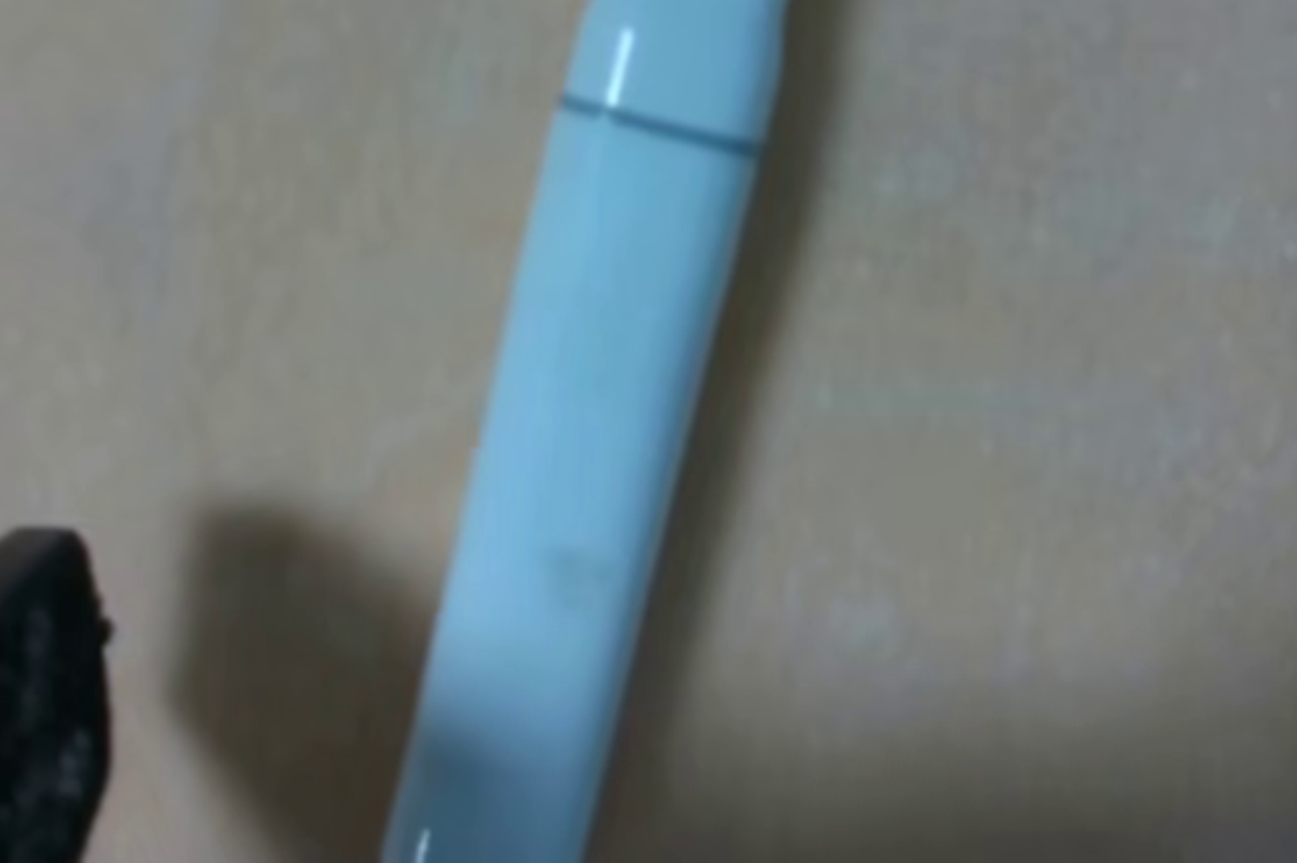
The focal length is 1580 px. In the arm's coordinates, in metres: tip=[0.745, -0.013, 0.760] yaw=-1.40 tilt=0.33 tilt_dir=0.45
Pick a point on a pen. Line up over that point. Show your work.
Pen: pixel (624, 285)
Going straight down, the gripper lands at: (708, 614)
Error right in the picture ≈ -0.005 m
Error up in the picture ≈ 0.028 m
Picture right, in the arm's axes = (cos(yaw), sin(yaw)) = (cos(-1.40), sin(-1.40)) = (0.170, -0.985)
Picture up, in the arm's axes = (-sin(yaw), cos(yaw)) = (0.985, 0.170)
Move = error right × picture right + error up × picture up = -0.005 × (0.170, -0.985) + 0.028 × (0.985, 0.170) = (0.027, 0.010) m
Goal = tip + move = (0.745, -0.013) + (0.027, 0.010) = (0.772, -0.003) m
Distance to move = √(0.027² + 0.010²) = 0.029 m
Already lined up (within 0.02 m)? 0.029 ≥ 0.02, so no
